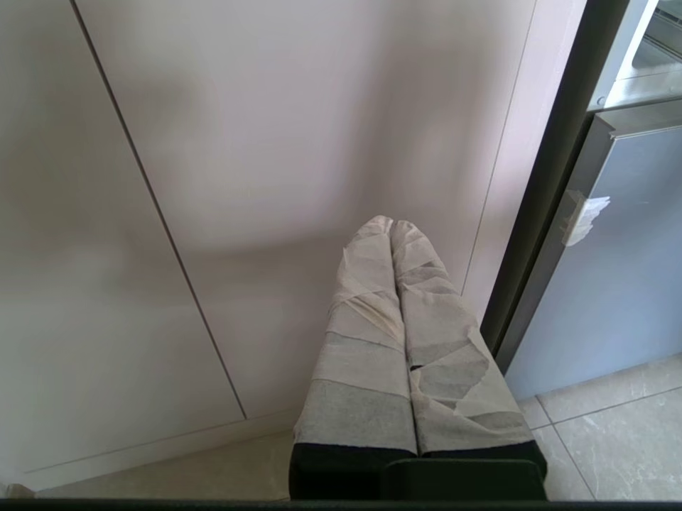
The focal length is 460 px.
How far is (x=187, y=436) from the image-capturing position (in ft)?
3.351

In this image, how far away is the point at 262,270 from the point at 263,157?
0.640 ft

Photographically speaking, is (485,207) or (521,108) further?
(485,207)

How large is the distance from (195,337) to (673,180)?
0.766 m

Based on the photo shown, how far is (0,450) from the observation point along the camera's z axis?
85.2 centimetres

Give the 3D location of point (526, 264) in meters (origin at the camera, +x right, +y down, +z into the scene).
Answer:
(0.327, 0.015, 0.819)

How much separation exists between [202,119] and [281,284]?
30.3cm

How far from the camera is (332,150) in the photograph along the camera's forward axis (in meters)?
0.575

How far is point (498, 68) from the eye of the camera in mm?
553

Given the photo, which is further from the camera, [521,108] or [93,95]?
[521,108]

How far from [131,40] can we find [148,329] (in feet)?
1.435

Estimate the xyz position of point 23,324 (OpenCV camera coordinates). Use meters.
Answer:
(-0.434, 0.095, 0.641)

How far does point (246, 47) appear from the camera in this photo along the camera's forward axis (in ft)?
1.510

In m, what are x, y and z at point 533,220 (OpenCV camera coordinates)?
(0.322, -0.060, 0.777)

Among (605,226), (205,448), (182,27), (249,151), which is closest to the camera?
(182,27)

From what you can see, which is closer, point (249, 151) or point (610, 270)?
point (249, 151)

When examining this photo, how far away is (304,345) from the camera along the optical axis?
2.862ft

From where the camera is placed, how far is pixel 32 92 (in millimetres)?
435

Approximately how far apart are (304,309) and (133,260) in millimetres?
287

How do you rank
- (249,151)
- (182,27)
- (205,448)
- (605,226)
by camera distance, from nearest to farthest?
(182,27) → (249,151) → (605,226) → (205,448)

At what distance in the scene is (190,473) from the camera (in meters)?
1.079

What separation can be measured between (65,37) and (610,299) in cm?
93.3

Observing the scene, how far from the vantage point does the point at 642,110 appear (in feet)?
2.016
